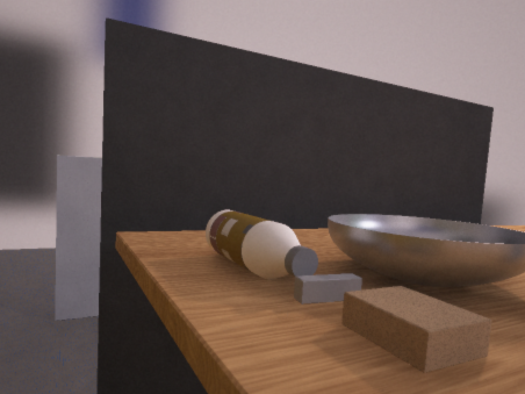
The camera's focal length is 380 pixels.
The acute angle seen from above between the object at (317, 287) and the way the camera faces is 68°.
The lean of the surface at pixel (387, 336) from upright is 0°.
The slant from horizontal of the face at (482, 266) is 60°.
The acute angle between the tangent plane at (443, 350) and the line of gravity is 0°.
